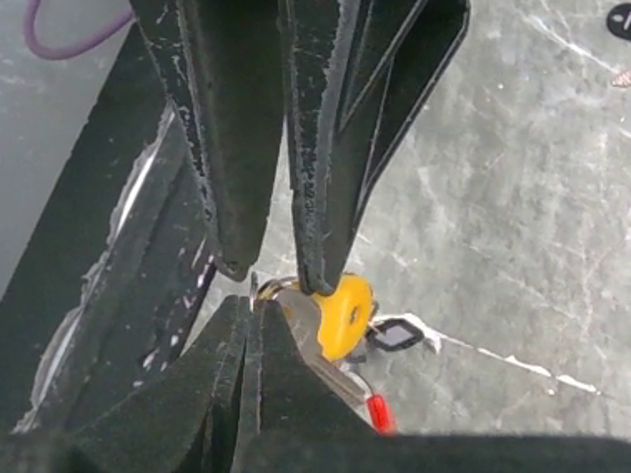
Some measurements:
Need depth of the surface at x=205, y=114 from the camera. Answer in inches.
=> 6.0
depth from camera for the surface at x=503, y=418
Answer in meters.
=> 0.377
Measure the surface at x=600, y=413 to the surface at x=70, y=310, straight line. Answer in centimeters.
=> 29.7
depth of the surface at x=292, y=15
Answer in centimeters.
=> 13.6
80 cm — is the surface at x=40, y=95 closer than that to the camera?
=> yes
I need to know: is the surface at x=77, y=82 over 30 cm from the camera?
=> yes
